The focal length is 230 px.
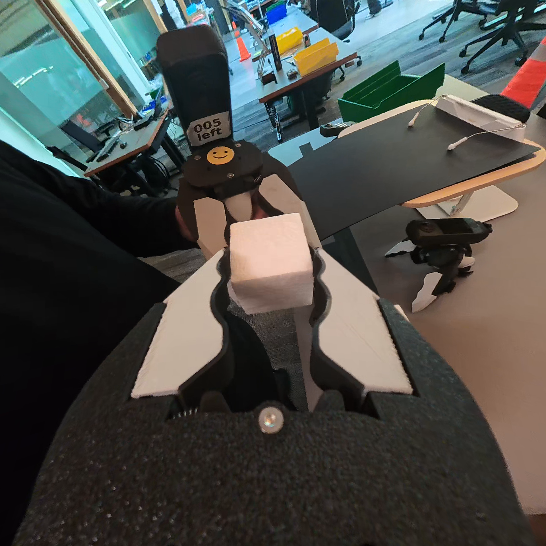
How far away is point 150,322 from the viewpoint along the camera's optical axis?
0.269 feet

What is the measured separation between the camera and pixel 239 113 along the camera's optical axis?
390.2cm

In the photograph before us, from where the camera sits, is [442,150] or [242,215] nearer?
[242,215]

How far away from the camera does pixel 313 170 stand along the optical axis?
529mm

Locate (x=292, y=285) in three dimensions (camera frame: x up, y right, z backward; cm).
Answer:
(-0.7, 1.2, -13.8)

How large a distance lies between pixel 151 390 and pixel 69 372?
20.5 centimetres

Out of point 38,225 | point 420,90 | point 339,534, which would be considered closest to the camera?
point 339,534

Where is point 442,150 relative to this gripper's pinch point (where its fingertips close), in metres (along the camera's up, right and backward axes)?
(0.213, 0.313, -0.271)

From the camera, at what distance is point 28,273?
202mm

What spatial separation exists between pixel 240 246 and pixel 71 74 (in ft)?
20.097

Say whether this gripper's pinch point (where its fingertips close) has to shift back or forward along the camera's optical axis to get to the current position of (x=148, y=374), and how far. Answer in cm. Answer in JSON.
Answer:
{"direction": "back", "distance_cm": 8.8}

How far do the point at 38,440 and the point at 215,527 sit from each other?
8.92 inches

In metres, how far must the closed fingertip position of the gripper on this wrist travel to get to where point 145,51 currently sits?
7.340

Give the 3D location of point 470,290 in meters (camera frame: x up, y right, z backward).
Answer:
(-0.034, 0.382, -0.442)

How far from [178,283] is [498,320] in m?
0.552

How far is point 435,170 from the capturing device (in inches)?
15.57

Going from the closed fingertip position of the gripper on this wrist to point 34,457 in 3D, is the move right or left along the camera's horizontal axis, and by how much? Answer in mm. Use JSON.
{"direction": "left", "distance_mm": 173}

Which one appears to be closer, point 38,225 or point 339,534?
point 339,534

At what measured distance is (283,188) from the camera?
19.7cm

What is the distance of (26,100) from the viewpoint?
3.662 m

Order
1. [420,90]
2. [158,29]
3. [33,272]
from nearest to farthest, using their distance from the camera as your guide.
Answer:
[33,272], [420,90], [158,29]

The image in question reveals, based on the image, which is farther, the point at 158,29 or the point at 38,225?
the point at 158,29

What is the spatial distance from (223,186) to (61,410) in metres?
0.227

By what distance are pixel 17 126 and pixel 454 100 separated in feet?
20.472

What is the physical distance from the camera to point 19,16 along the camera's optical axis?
3441 mm

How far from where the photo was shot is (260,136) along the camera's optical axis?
3.088 metres

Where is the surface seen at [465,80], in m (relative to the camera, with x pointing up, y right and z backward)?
(1.819, 1.811, -2.159)
